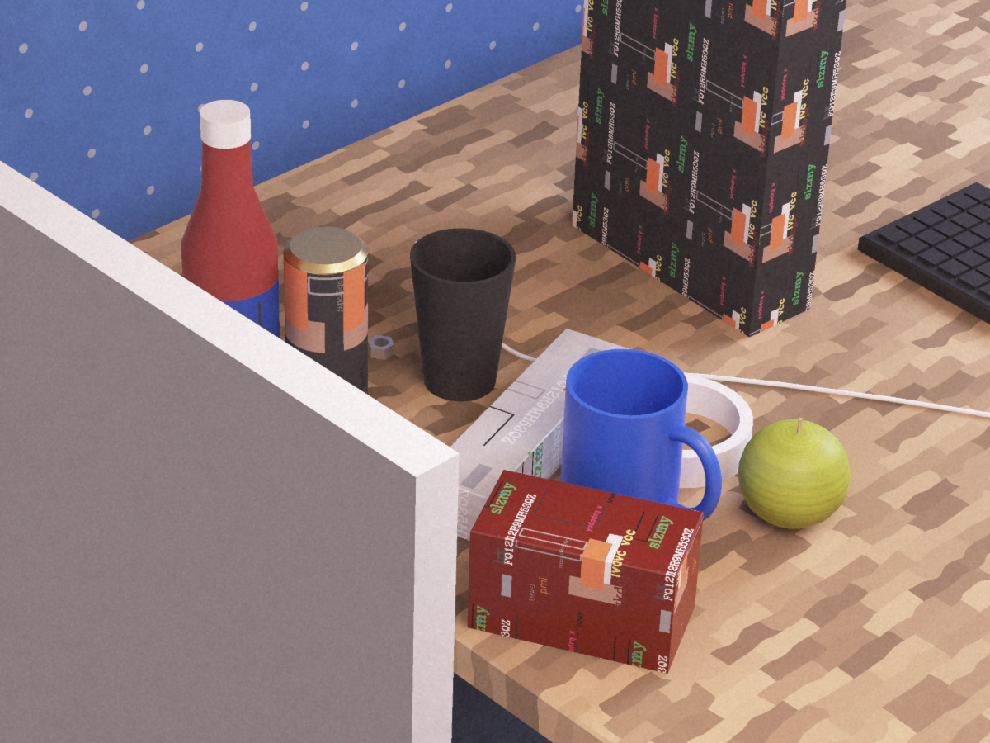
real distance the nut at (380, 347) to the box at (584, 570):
0.3 metres
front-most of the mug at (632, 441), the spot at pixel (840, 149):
the mug at (632, 441)
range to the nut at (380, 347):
1.8 metres
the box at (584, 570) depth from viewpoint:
1.5 metres
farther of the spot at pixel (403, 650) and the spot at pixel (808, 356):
the spot at pixel (808, 356)
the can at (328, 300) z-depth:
1.6 metres
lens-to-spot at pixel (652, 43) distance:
1.8 metres
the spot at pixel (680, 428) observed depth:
1.6 metres
